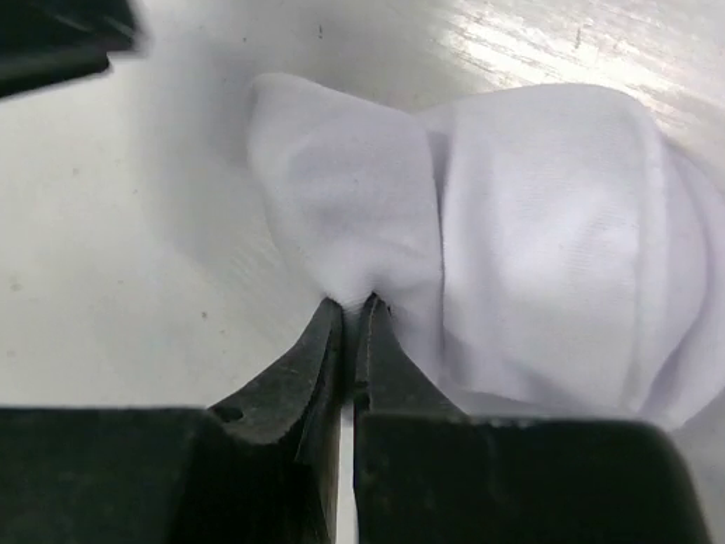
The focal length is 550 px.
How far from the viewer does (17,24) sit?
0.328 ft

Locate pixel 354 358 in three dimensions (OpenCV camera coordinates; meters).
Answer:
(-0.002, 0.017, 0.108)

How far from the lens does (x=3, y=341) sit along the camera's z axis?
0.319 m

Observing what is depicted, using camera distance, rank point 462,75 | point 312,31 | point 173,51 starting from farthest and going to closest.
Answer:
point 173,51 > point 312,31 > point 462,75

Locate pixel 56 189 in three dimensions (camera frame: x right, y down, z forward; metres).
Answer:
(-0.152, -0.041, 0.275)

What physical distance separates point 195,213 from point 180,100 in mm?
46

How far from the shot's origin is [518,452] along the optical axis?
0.033m

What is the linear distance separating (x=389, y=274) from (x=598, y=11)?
0.083 metres

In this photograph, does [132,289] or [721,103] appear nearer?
[721,103]

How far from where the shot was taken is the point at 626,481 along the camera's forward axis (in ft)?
0.105

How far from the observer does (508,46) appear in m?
0.145

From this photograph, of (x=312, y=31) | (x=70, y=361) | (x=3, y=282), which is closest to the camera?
(x=312, y=31)

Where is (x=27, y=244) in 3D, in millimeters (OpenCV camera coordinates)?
(-178, -15, 295)

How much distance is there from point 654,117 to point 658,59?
1.3 cm

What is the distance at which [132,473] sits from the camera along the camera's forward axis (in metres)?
0.033

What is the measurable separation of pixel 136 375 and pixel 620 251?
20.9 cm

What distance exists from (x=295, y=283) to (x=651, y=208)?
116mm

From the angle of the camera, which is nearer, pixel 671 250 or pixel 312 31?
pixel 671 250

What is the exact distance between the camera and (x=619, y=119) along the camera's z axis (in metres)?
0.125

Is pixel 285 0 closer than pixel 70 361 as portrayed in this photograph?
Yes

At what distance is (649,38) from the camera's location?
4.95 inches

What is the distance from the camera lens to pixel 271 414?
0.076 meters

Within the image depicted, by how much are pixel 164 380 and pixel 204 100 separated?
0.387 ft
